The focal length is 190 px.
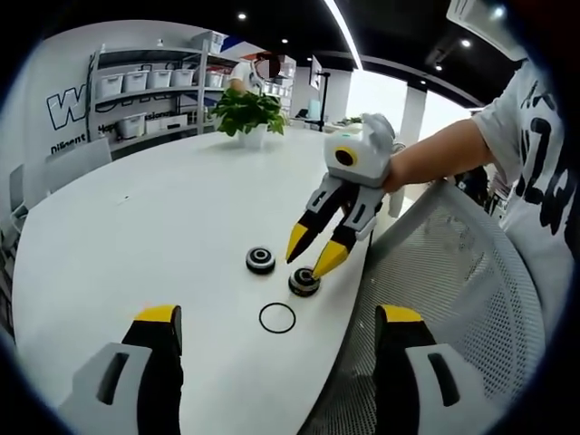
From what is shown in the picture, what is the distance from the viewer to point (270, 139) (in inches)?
44.80

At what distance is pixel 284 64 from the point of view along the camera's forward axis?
3.350 metres

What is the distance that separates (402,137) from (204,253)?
233.30 inches

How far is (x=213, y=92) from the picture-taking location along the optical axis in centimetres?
250.0

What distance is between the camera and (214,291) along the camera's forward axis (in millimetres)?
232

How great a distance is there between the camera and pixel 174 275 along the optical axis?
0.790 feet

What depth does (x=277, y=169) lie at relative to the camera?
2.120 ft

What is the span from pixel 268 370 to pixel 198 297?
0.418 ft

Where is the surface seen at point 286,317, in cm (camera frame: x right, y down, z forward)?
(0.0, 12.0, 21.6)

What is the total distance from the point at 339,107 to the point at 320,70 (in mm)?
3576

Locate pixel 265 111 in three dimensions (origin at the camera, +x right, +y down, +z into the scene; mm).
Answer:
(-95, -488, 752)

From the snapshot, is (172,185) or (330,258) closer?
(330,258)

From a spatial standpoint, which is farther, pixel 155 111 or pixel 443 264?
pixel 155 111

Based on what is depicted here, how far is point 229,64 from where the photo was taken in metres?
2.376

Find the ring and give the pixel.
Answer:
(276, 317)

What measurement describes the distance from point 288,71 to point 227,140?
4.007 m

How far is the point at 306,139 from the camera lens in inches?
50.58

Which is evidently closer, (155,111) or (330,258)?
(330,258)
